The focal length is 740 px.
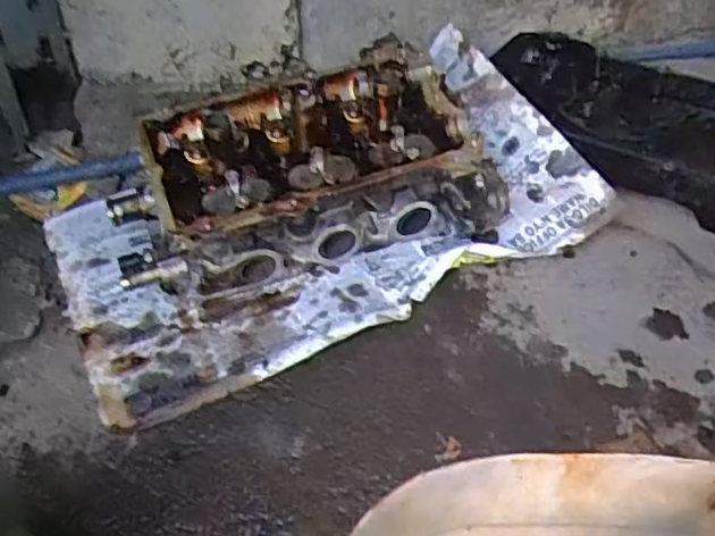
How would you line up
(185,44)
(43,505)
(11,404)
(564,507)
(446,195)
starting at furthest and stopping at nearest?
(185,44)
(446,195)
(11,404)
(43,505)
(564,507)

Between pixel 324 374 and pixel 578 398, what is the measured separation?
0.216 m

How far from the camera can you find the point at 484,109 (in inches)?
31.77

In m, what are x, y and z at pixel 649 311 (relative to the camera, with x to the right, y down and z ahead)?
(0.274, 0.041, 0.694)

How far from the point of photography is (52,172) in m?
0.860

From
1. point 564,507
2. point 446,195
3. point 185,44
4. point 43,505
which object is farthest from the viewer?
point 185,44

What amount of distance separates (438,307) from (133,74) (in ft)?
1.470

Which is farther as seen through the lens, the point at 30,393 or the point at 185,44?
the point at 185,44

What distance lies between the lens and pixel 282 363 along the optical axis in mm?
660

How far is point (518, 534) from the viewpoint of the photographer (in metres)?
0.449

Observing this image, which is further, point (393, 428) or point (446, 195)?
point (446, 195)

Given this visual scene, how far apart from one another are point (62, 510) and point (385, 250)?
14.91 inches

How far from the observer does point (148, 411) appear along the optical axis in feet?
2.086

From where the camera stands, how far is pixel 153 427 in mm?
628

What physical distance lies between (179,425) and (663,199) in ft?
1.728

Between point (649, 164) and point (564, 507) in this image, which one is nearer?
point (564, 507)

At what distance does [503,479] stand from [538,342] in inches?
11.00

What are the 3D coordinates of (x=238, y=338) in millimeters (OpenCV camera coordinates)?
(-110, 66, 684)

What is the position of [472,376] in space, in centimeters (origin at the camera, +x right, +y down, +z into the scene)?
(10.0, 9.4, 64.4)

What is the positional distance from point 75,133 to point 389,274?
427mm

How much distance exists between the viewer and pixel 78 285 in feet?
2.416

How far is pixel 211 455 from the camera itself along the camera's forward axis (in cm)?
60.6

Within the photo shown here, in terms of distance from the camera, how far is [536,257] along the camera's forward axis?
2.407ft
